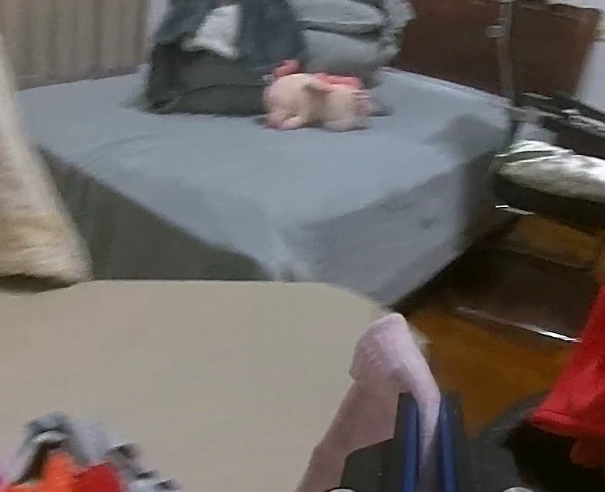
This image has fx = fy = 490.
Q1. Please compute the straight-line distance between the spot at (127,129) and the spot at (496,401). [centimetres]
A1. 119.7 cm or so.

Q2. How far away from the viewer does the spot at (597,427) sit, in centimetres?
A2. 16.4 cm from the camera.

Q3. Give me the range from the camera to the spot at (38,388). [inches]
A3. Roughly 14.6 in.

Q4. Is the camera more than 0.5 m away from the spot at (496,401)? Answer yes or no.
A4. Yes

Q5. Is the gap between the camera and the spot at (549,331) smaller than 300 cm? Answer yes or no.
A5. Yes

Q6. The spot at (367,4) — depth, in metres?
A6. Close to 1.396 m.

